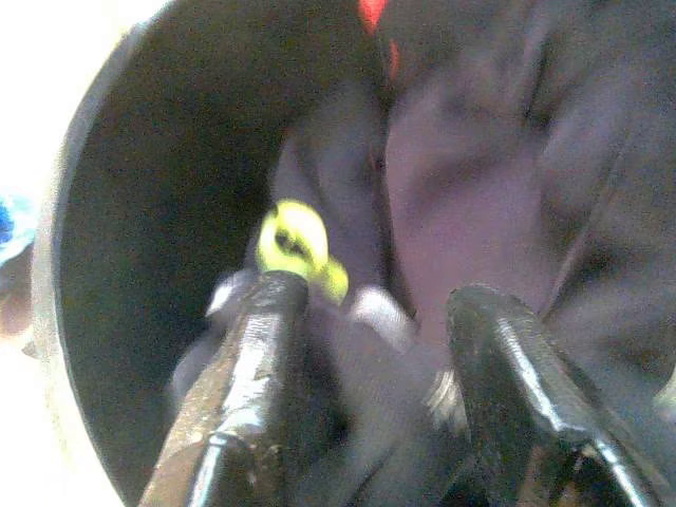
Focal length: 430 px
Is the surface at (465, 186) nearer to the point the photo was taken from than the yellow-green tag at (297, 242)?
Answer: Yes.
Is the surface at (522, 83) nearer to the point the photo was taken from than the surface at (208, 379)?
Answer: No.
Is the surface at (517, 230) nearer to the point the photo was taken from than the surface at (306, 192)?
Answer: Yes.
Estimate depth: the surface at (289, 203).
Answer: Around 226 millimeters.
